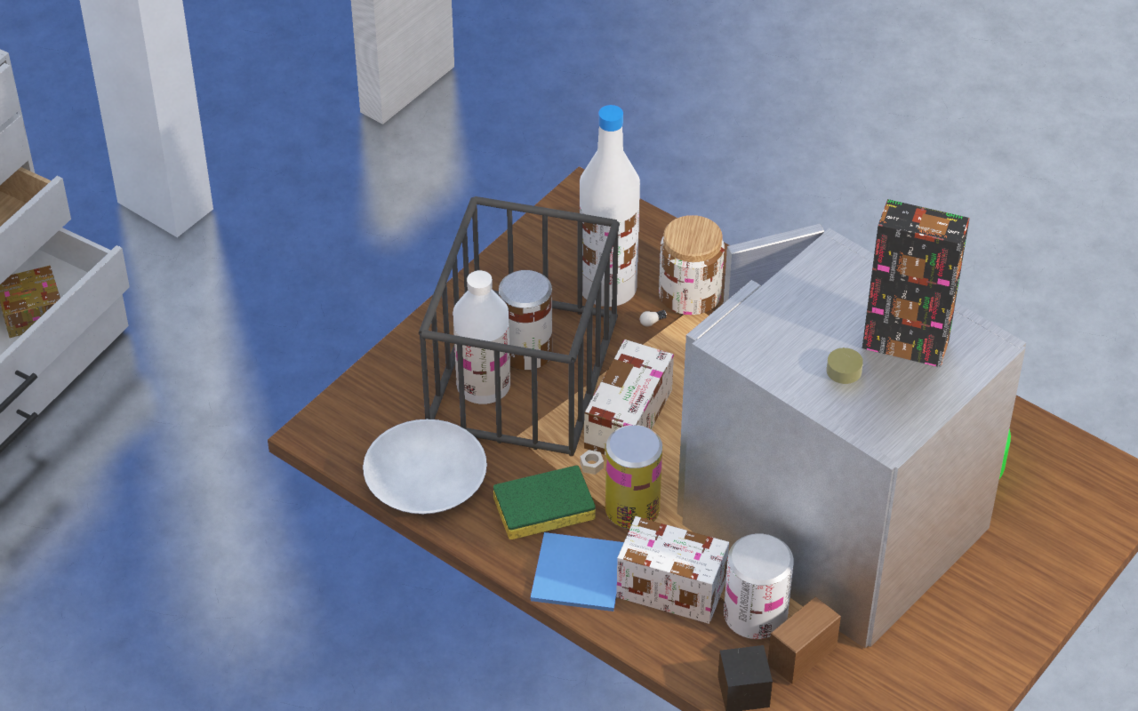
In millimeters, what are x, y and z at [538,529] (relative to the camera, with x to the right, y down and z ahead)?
(-37, 207, 2875)

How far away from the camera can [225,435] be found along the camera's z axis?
13.159ft

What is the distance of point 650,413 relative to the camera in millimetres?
2963

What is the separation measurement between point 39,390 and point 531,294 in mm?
1322

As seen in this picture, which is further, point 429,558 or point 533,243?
point 429,558

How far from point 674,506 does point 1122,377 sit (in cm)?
144.9

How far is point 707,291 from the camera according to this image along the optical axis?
309.7 centimetres

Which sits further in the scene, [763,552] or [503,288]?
[503,288]

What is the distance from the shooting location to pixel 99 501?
12.837 feet

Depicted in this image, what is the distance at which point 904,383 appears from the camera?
2620 mm

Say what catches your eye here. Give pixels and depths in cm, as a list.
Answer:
- bulb (652, 317): 310.8 cm
- sponge (544, 502): 288.3 cm

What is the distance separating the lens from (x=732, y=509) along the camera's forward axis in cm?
279.6

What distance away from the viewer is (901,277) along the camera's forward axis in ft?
8.40

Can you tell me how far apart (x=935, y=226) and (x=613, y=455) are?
1.666 feet

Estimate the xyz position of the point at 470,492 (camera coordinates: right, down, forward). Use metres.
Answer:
(-0.118, 0.165, 2.894)

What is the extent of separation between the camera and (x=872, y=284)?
258.1 centimetres

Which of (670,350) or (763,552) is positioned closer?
(763,552)

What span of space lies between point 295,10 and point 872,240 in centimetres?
126.9
